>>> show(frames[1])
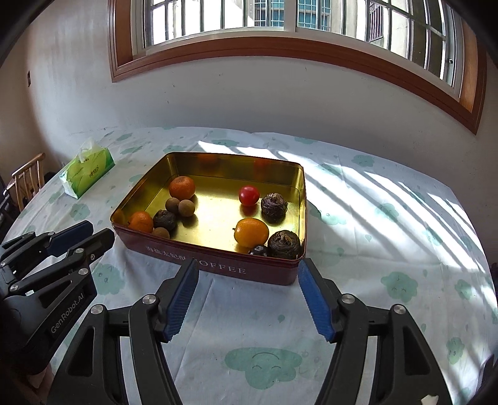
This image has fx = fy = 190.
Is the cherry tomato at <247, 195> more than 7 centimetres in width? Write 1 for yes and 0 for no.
0
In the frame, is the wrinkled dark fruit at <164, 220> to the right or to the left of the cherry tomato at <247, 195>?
left
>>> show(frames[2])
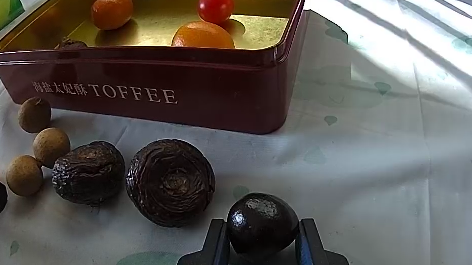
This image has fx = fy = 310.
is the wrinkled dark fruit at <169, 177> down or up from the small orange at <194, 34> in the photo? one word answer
down
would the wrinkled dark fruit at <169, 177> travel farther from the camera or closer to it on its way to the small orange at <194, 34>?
farther
